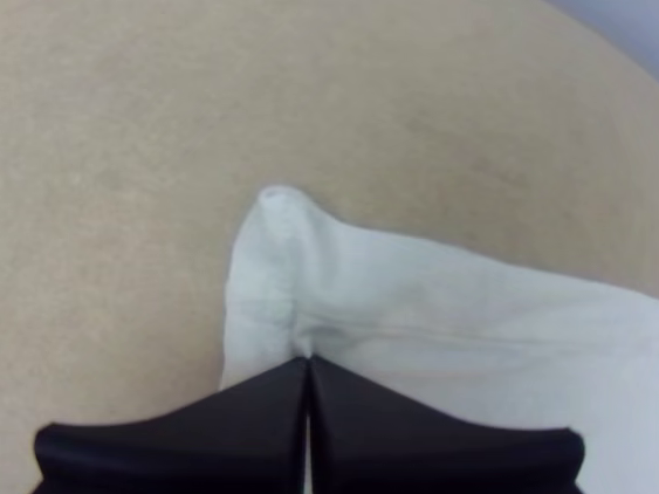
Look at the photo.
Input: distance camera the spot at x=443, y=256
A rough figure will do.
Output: Roughly 13 centimetres.
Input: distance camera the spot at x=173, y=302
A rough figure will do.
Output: Roughly 11 centimetres.
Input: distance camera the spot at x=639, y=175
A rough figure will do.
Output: Roughly 16 centimetres.
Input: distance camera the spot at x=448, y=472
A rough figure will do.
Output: Roughly 4 centimetres.
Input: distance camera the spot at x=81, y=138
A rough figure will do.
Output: Roughly 12 centimetres.
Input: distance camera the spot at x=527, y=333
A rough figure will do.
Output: Roughly 13 centimetres.
